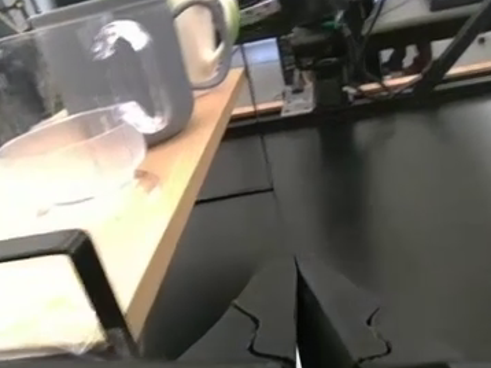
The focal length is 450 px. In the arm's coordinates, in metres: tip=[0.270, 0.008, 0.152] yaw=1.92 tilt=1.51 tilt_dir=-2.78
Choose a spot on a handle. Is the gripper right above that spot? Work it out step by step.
Handle: pixel (205, 0)
Going straight down, the gripper lands: below the picture
Error right in the picture ≈ -0.032 m
Error up in the picture ≈ 0.253 m
Picture right, in the arm's axes = (cos(yaw), sin(yaw)) = (cos(1.92), sin(1.92)) = (-0.342, 0.940)
Picture up, in the arm's axes = (-sin(yaw), cos(yaw)) = (-0.940, -0.342)
Move = error right × picture right + error up × picture up = -0.032 × (-0.342, 0.940) + 0.253 × (-0.940, -0.342) = (-0.227, -0.117) m
New position = tip + move = (0.270, 0.008) + (-0.227, -0.117) = (0.043, -0.109) m
Length of the move = √((-0.227)² + (-0.117)²) = 0.255 m
Lined up (within 0.02 m)? 0.255 ≥ 0.02, so no
